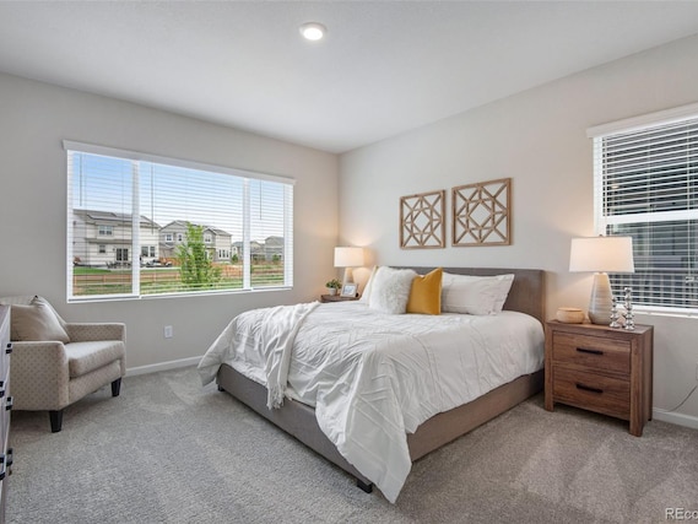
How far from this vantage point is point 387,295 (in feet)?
10.7

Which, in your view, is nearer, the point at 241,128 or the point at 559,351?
the point at 559,351

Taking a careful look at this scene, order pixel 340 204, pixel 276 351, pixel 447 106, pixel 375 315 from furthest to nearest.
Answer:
pixel 340 204 > pixel 447 106 > pixel 375 315 > pixel 276 351

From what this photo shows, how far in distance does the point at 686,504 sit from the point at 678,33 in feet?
9.32

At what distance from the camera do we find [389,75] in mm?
3058

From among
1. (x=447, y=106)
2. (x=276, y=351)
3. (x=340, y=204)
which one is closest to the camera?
(x=276, y=351)

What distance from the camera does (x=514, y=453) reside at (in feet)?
7.12

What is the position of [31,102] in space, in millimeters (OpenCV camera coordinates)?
(-2635, -1323, 3151)

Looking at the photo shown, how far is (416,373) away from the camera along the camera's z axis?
201 centimetres

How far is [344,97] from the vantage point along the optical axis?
3481 mm

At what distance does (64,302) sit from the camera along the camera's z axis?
330cm

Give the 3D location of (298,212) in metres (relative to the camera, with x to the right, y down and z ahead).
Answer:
(-0.65, -0.64, 4.92)

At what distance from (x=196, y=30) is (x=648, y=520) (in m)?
3.59

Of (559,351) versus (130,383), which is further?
(130,383)

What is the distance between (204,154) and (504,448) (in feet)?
12.6

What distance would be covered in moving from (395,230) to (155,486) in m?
3.43

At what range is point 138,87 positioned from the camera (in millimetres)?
3292

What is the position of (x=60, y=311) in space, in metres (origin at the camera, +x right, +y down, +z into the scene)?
(-2.49, 0.43, 3.28)

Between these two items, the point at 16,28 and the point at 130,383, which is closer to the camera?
the point at 16,28

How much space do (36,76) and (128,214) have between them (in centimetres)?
127

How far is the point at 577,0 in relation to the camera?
2.18m

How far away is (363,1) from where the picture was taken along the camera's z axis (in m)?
2.20

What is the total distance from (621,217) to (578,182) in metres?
0.42
